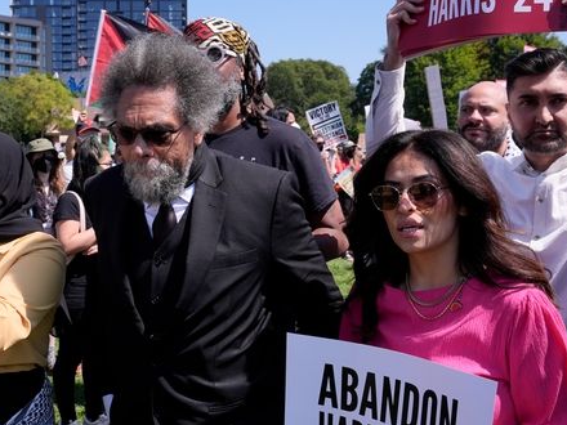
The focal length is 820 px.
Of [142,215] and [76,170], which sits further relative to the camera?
[76,170]

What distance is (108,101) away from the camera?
268cm

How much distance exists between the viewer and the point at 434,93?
16.4 ft

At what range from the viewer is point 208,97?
8.83 ft

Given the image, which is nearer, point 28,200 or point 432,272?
point 432,272

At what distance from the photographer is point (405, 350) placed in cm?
238

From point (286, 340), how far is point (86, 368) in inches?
32.7

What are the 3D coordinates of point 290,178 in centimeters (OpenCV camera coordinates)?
(2, -11, 275)

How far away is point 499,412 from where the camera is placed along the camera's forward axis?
88.5 inches

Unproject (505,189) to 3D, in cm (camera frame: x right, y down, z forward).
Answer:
(87, -9, 331)

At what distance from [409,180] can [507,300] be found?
44 cm

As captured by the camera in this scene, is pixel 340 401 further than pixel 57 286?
No

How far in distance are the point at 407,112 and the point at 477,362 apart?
70.0 m

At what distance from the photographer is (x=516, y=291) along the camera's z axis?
7.58 feet

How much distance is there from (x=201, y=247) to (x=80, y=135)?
705 centimetres

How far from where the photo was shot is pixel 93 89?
6534 millimetres

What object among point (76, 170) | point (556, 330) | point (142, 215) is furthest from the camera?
point (76, 170)

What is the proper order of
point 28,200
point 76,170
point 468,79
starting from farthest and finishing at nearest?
point 468,79
point 76,170
point 28,200

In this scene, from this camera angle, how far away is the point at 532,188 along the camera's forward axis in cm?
322

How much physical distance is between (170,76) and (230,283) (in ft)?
2.26

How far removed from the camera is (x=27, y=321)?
2.80m

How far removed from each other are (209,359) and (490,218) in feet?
3.10

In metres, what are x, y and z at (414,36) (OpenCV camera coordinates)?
(0.49, -0.67, 3.15)
